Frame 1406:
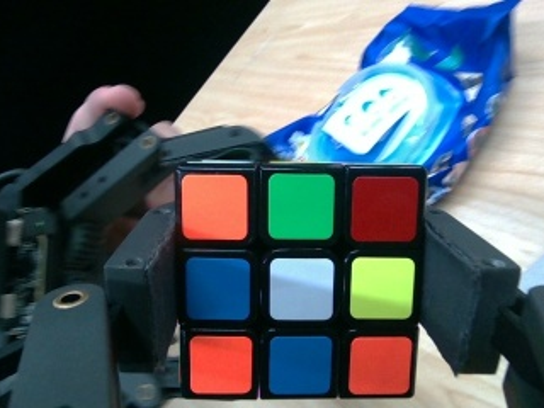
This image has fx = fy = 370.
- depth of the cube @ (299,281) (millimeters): 87
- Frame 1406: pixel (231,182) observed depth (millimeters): 86
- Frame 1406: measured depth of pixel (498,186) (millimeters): 216
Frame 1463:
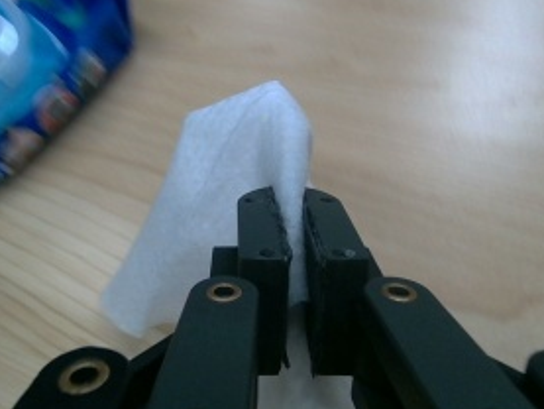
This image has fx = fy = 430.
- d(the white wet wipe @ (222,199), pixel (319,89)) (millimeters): 101
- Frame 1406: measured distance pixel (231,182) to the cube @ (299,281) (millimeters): 28
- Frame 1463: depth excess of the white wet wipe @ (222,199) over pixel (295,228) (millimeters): 36
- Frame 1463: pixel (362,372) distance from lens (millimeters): 78
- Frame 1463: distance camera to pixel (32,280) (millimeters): 151
